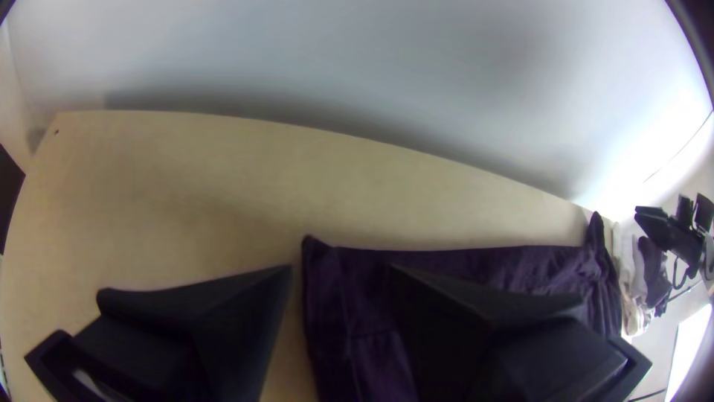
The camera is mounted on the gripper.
what depth is the point at (361, 46) at
No need to be exact. Write numbers in words. twenty-three centimetres
Please compare the point at (402, 257) and the point at (441, 95) and say which is nearer to the camera. the point at (402, 257)
The point at (325, 88) — depth? No need to be exact. Write numbers in words. twenty-eight centimetres
Please give distance of the point at (462, 150) from the point at (132, 196). No need to be exact. Write numbers in words. forty-four centimetres
does the camera sit more than 27 centimetres from the point at (132, 196) no
